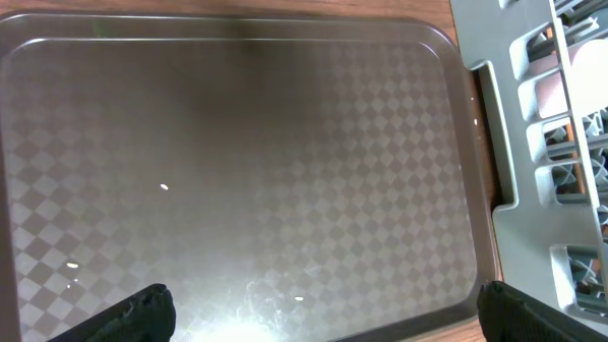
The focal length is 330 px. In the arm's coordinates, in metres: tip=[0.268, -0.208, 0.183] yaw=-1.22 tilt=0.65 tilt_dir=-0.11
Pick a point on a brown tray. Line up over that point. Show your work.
Brown tray: pixel (250, 153)
Spot straight below the gripper: (249, 249)
Error right in the picture ≈ -0.002 m
Error up in the picture ≈ 0.081 m
Picture right, in the arm's axes = (cos(yaw), sin(yaw)) = (cos(-1.22), sin(-1.22)) = (0.344, -0.939)
Picture up, in the arm's axes = (-sin(yaw), cos(yaw)) = (0.939, 0.344)
Move = error right × picture right + error up × picture up = -0.002 × (0.344, -0.939) + 0.081 × (0.939, 0.344) = (0.075, 0.030) m
Goal = tip + move = (0.268, -0.208) + (0.075, 0.030) = (0.343, -0.178) m
Distance to move = √(0.075² + 0.030²) = 0.081 m
Lined up before the move (within 0.02 m)? 0.081 ≥ 0.02, so no
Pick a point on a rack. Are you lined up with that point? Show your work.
Rack: pixel (526, 234)
Spot straight below the gripper: (249, 249)
Error right in the picture ≈ 0.257 m
Error up in the picture ≈ 0.013 m
Picture right, in the arm's axes = (cos(yaw), sin(yaw)) = (cos(-1.22), sin(-1.22)) = (0.344, -0.939)
Picture up, in the arm's axes = (-sin(yaw), cos(yaw)) = (0.939, 0.344)
Move = error right × picture right + error up × picture up = 0.257 × (0.344, -0.939) + 0.013 × (0.939, 0.344) = (0.101, -0.237) m
Goal = tip + move = (0.268, -0.208) + (0.101, -0.237) = (0.369, -0.445) m
Distance to move = √(0.101² + (-0.237)²) = 0.258 m
Lined up (within 0.02 m)? 0.258 ≥ 0.02, so no
